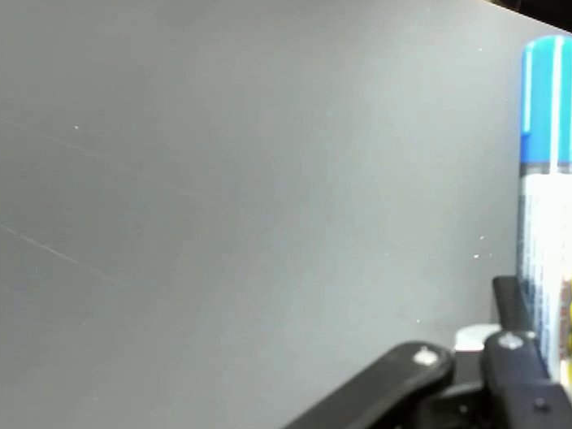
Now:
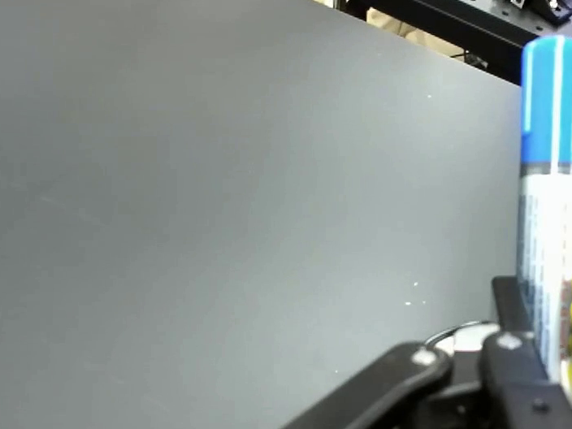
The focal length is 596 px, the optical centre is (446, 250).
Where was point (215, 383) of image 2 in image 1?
[315, 341]
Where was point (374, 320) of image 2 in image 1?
[448, 277]
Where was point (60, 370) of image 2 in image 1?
[183, 336]
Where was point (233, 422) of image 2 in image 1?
[335, 375]
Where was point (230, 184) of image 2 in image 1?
[303, 155]
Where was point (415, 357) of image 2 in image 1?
on the gripper
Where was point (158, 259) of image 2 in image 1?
[250, 231]
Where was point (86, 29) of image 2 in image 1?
[150, 6]
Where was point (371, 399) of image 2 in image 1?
on the gripper
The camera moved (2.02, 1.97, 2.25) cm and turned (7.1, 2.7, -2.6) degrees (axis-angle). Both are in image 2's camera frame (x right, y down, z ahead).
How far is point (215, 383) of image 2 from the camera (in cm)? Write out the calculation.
Same point in image 1: (315, 341)
Lens distortion: small
Corrected for the turn = (315, 341) rotated by (-7.1, -2.7, 2.6) degrees = (275, 413)
Disparity in x = 275 - 215 = 60 px
Pixels from centre = 275 - 446 = -171 px
Depth = (focal length · move right - pixels from centre · move ahead) / disparity = (596 · 2.02 - (-171) · 2.25) / 60 = (1203.92 - (-384.75)) / 60 = 1588.67 / 60 = 26.5 cm
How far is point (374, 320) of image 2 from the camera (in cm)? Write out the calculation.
Same point in image 1: (448, 277)
Lens distortion: small
Corrected for the turn = (448, 277) rotated by (-7.1, -2.7, 2.6) degrees = (417, 351)
Disparity in x = 417 - 374 = 43 px
Pixels from centre = 417 - 446 = -29 px
Depth = (focal length · move right - pixels from centre · move ahead) / disparity = (596 · 2.02 - (-29) · 2.25) / 43 = (1203.92 - (-65.25)) / 43 = 1269.17 / 43 = 29.5 cm
